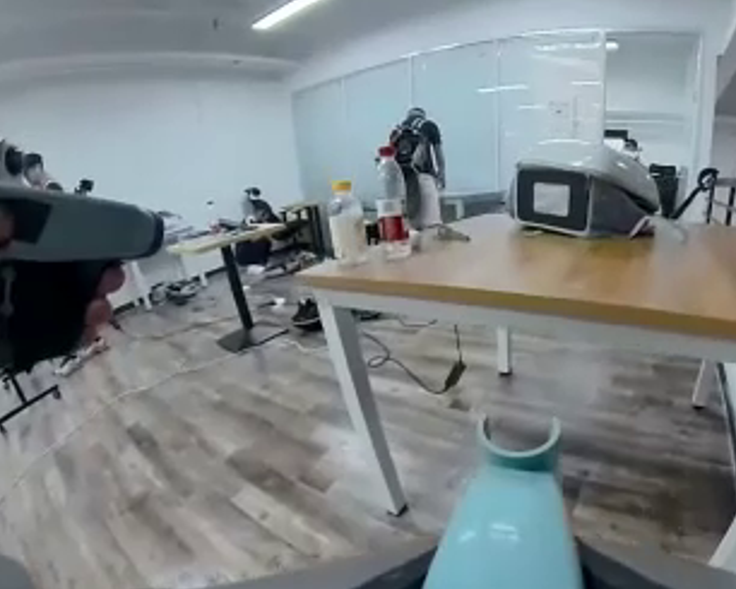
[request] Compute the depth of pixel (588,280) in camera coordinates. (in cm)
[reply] about 49.4 centimeters
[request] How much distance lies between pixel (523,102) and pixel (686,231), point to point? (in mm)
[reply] about 3379 millimeters
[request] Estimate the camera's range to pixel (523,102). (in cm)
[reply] about 352.2 centimeters
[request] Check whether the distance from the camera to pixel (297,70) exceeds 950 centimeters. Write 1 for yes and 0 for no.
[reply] 0
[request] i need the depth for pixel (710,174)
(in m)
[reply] about 1.846 meters
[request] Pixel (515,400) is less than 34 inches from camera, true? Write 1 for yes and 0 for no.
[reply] 0
